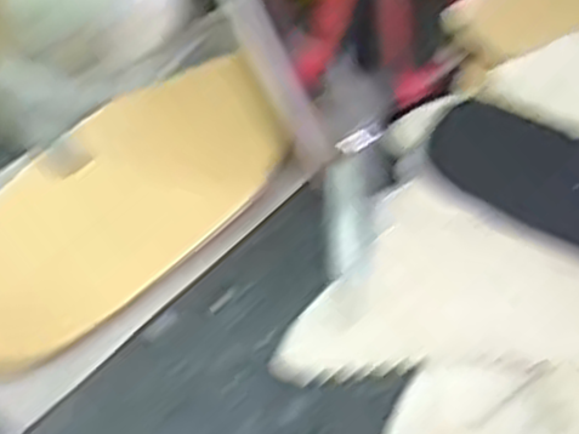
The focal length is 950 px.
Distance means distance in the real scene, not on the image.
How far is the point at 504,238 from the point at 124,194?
14.6 centimetres

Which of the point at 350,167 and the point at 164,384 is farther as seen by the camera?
the point at 350,167

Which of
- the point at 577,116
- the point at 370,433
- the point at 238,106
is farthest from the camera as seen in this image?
the point at 577,116

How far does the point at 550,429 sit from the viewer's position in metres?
0.332

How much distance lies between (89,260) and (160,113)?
6.1 centimetres

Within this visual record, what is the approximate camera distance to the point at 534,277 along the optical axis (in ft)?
1.183

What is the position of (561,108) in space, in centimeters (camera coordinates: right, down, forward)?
(11.4, -4.5, 40.9)

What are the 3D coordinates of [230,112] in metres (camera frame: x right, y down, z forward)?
(-0.022, -0.039, 0.365)

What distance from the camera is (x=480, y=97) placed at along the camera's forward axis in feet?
1.362

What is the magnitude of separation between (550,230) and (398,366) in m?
0.083

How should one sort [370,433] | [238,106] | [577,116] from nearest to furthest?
[370,433] → [238,106] → [577,116]

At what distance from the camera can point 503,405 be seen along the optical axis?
33.7cm

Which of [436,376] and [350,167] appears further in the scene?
[350,167]

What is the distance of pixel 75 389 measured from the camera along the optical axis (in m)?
0.337

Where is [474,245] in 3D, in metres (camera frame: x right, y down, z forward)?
(0.071, 0.011, 0.370)

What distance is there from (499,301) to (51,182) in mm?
171

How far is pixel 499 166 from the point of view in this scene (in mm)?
389

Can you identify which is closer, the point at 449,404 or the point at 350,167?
the point at 449,404

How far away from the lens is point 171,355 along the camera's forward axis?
347mm

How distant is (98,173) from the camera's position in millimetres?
355

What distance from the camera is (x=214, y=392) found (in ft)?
1.116

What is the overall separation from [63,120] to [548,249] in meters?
0.194

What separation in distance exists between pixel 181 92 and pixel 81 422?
12.7 centimetres
